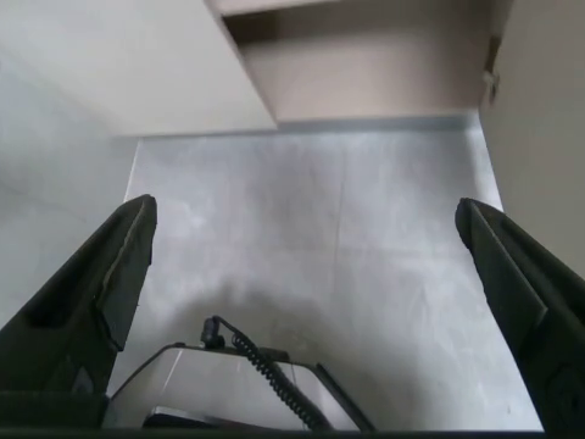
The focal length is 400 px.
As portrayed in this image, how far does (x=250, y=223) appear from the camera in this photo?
0.897 meters

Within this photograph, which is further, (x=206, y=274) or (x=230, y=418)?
(x=206, y=274)

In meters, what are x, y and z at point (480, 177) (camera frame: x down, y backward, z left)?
(-0.083, -0.790, -0.369)

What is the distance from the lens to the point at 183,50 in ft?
1.988

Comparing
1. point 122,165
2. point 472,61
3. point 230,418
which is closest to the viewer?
point 230,418

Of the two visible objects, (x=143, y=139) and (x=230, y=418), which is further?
(x=143, y=139)

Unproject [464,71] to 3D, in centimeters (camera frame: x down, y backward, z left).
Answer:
(-26.2, -70.8, -30.4)

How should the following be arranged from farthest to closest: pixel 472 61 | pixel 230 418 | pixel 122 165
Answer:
pixel 122 165
pixel 472 61
pixel 230 418

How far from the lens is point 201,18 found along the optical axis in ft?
1.783

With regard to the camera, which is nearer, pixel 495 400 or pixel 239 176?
pixel 495 400

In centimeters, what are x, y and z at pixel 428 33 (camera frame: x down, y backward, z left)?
(-34.8, -74.5, -25.3)

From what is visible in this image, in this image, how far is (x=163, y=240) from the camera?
939 millimetres

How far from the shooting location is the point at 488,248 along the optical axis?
4.48 inches

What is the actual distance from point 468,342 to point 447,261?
14.8 centimetres

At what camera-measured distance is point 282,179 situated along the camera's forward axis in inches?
35.65

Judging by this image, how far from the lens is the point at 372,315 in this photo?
0.771 metres

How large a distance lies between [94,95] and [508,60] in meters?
0.701

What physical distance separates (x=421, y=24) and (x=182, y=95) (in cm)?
46.9

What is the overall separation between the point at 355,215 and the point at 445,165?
207mm

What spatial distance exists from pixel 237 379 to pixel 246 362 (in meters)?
0.026

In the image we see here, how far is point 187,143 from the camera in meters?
0.998

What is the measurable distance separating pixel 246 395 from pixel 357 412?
15.1 centimetres

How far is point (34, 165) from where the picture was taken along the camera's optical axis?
753 millimetres
